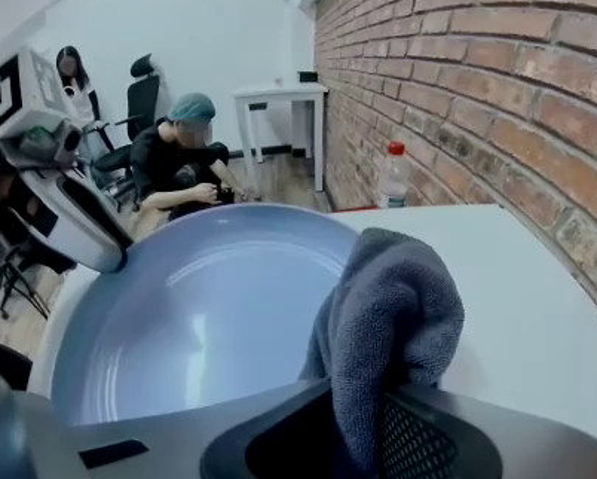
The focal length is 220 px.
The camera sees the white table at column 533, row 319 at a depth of 5 inches.
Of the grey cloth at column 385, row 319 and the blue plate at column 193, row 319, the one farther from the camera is the blue plate.
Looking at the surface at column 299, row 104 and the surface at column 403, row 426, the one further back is the surface at column 299, row 104.
